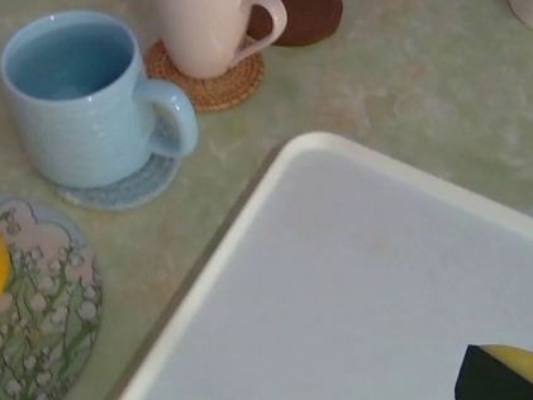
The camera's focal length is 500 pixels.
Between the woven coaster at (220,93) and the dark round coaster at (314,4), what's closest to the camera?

the woven coaster

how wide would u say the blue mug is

about 90 millimetres

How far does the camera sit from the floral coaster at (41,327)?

about 312 millimetres

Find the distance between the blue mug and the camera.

about 317 millimetres

